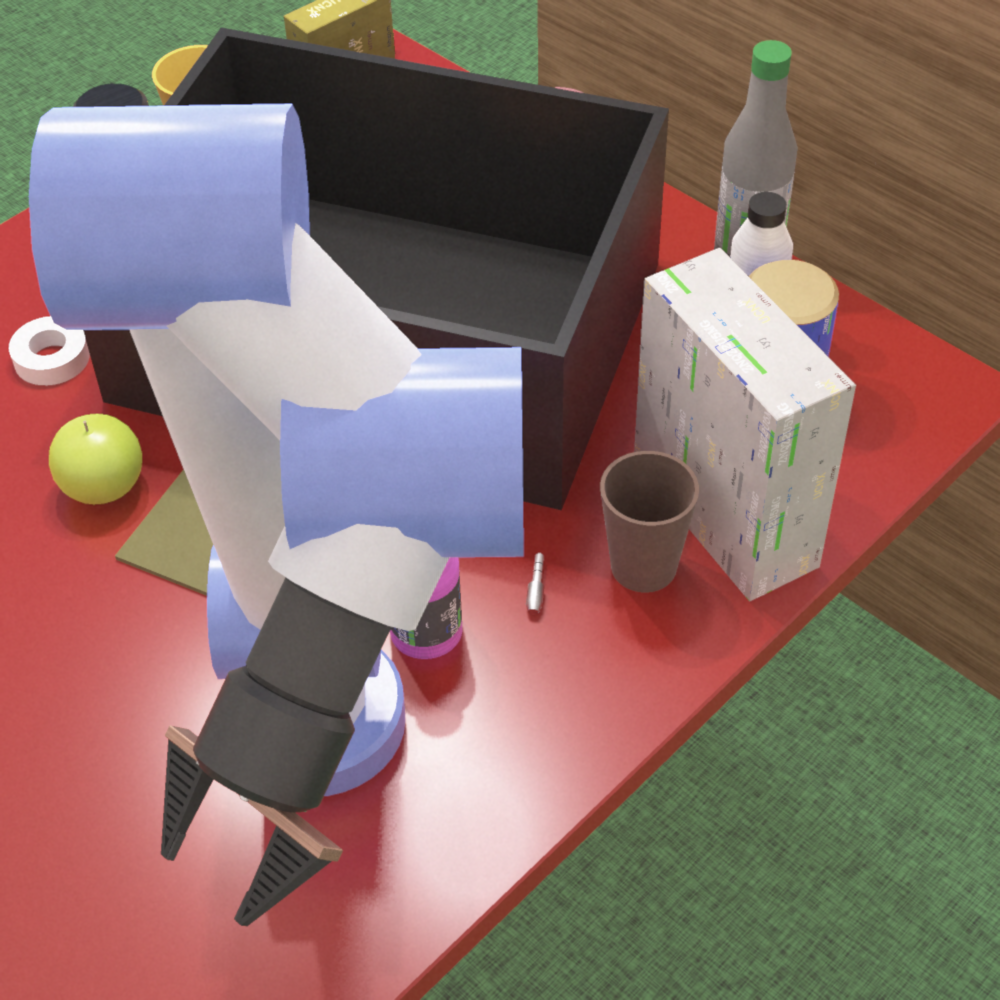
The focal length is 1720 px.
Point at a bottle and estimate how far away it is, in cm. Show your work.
Location: (758, 144)
Edge pixels: (724, 145), (796, 153)
Size in pixels = √((796 - 724)² + (153 - 145)²) = 72 px
Physical size ≈ 5.9 cm
Distance from the camera = focal length × physical size / size in pixels = 1720 × 5.9 / 72 = 140.9 cm
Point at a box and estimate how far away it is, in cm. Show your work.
Location: (742, 418)
Edge pixels: (643, 302), (827, 523)
Size in pixels = √((827 - 643)² + (523 - 302)²) = 288 px
Physical size ≈ 21.1 cm
Distance from the camera = focal length × physical size / size in pixels = 1720 × 21.1 / 288 = 126.0 cm
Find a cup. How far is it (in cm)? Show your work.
Location: (647, 499)
Edge pixels: (649, 451), (649, 591)
Size in pixels = 591 - 451 = 140 px
Physical size ≈ 10.7 cm
Distance from the camera = focal length × physical size / size in pixels = 1720 × 10.7 / 140 = 131.5 cm
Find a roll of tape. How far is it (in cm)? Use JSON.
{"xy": [50, 364], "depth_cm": 144.4}
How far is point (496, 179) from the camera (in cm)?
151.1
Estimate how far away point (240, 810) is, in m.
1.186
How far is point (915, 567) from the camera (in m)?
2.143
